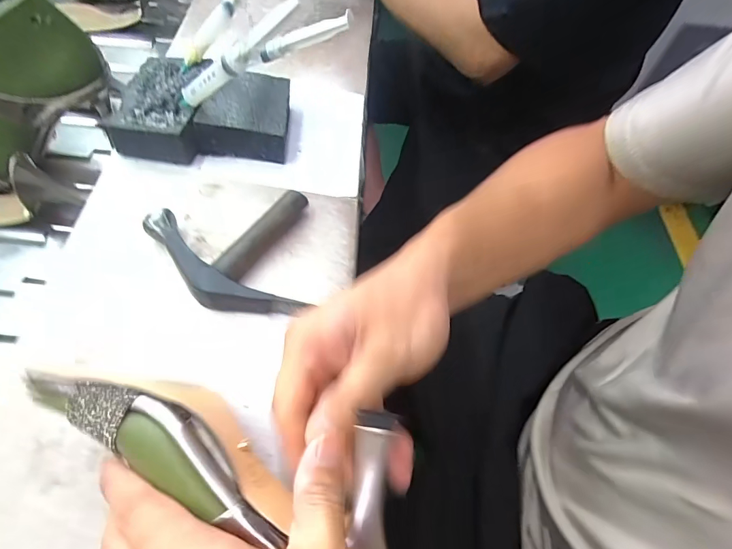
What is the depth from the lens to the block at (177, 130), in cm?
41.7
